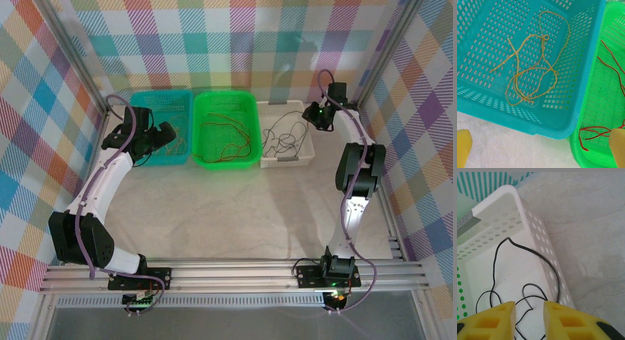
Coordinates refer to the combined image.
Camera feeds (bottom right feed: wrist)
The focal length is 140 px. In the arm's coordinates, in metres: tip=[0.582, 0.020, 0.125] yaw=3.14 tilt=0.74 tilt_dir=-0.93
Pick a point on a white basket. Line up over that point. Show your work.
White basket: pixel (532, 218)
Going straight down, the gripper lands at: (566, 290)
Gap right in the image ≈ -0.016 m
Gap up in the image ≈ 0.080 m
Image right, in the arm's axes = (cos(yaw), sin(yaw)) = (cos(3.14), sin(3.14)) = (-1.000, 0.002)
Image up, in the arm's axes = (-sin(yaw), cos(yaw)) = (-0.002, -1.000)
Move = gap right · image right + gap up · image up = -0.016 · (-1.000, 0.002) + 0.080 · (-0.002, -1.000) = (0.016, -0.080) m
Target = tip + move = (0.582, 0.020) + (0.016, -0.080) = (0.598, -0.060) m
Length of the move = √(0.016² + (-0.080)²) = 0.082 m
Lined up to begin with (within 0.02 m)? 0.082 ≥ 0.02, so no
